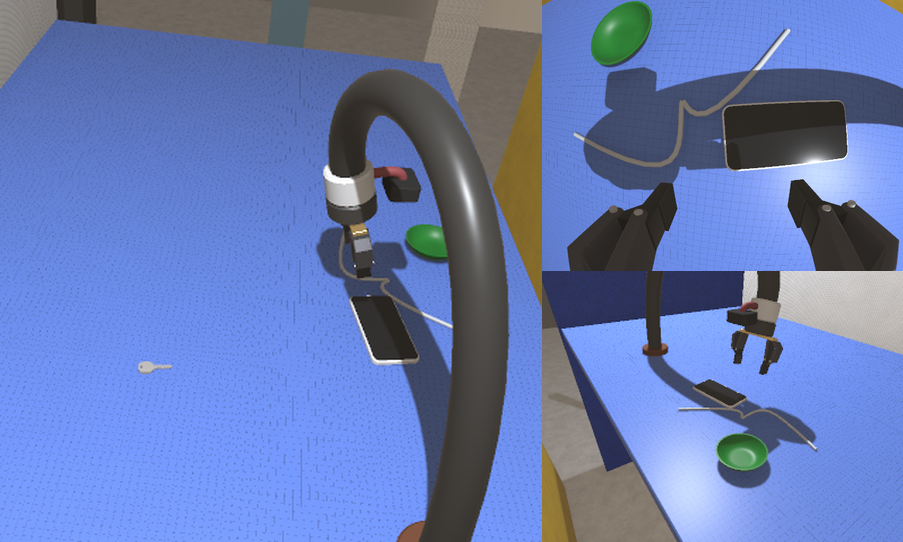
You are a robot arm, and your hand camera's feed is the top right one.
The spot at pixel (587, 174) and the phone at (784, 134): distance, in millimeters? Looks like 258 millimeters.
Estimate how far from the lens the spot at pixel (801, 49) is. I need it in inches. About 7.5 inches from the camera.
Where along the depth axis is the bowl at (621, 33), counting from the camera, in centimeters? Looks like 20.2 centimeters.
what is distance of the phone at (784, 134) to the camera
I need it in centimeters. I'd estimate 18.3 centimeters.
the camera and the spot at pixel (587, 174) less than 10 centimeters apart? No
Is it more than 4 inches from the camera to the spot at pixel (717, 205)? Yes
